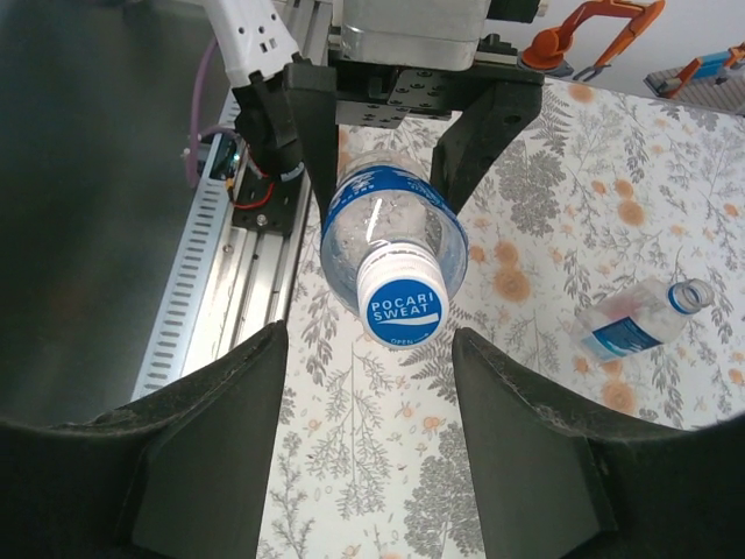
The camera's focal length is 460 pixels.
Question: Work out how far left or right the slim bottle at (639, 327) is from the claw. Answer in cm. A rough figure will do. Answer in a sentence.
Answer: Measured left/right from the fingertips, the slim bottle at (639, 327) sits 25 cm right.

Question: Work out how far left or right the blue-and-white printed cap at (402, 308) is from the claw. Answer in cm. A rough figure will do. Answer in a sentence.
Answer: Measured left/right from the fingertips, the blue-and-white printed cap at (402, 308) sits 1 cm right.

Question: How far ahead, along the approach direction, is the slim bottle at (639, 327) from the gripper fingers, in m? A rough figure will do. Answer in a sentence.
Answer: To be level with the slim bottle at (639, 327), the gripper must still advance 0.16 m.

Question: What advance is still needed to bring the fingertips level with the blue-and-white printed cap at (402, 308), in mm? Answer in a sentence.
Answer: Ignoring sideways offset, the blue-and-white printed cap at (402, 308) is ahead of the fingertips along the tool axis by 6 mm.

